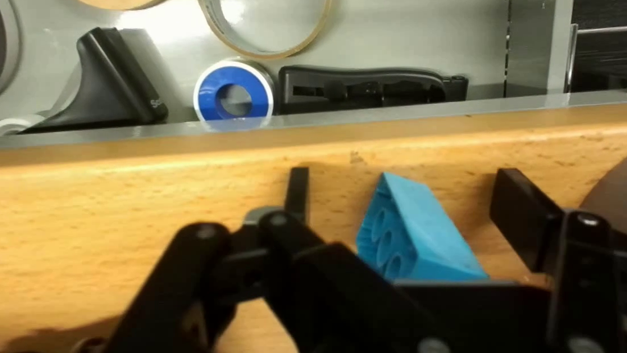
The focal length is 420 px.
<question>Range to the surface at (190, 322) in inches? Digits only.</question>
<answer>3.3</answer>
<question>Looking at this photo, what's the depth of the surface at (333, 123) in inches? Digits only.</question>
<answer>8.3</answer>
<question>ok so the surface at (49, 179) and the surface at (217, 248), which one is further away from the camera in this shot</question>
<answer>surface at (49, 179)</answer>
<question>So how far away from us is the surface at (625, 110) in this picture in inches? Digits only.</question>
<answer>7.5</answer>
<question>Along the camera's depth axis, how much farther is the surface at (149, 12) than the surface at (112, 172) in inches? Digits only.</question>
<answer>5.3</answer>
